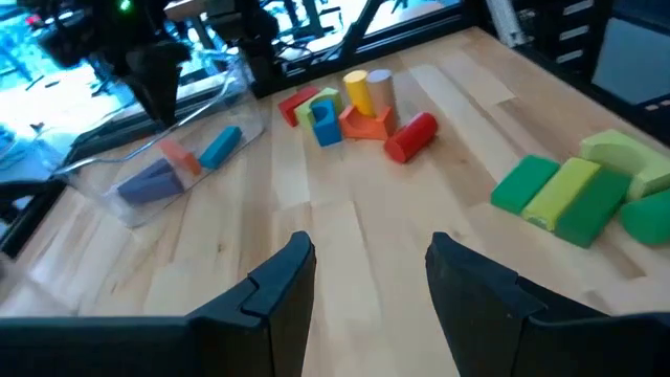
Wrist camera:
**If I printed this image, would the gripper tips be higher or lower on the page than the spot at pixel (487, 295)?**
higher

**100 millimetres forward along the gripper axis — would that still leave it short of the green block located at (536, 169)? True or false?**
true

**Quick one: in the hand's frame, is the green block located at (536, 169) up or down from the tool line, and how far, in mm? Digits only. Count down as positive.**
26

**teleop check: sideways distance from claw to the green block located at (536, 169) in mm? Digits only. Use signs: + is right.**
162

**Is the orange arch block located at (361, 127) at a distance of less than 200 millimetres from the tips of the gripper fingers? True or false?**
false

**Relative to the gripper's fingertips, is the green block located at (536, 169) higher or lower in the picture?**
higher

